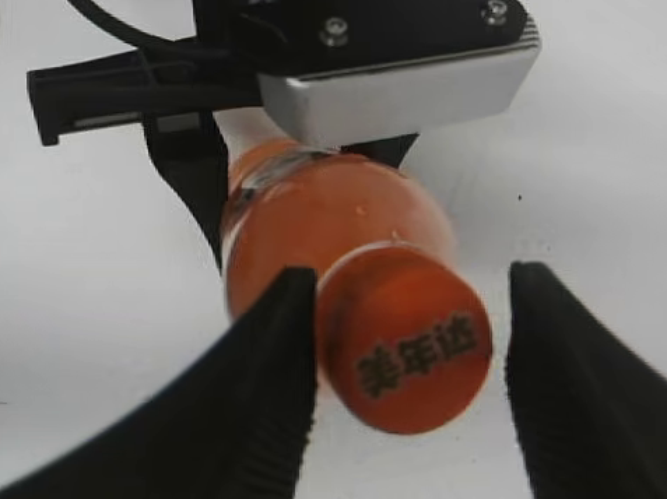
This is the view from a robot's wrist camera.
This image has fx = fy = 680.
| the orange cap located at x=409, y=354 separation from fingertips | 8 millimeters |
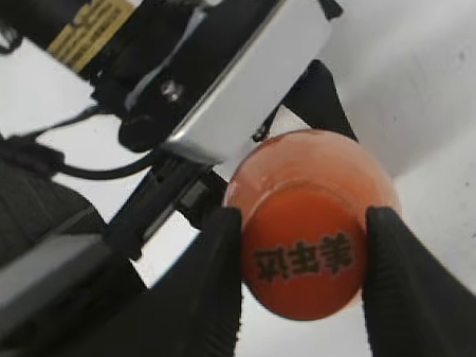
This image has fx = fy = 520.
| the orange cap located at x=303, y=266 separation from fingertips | 7 millimeters |
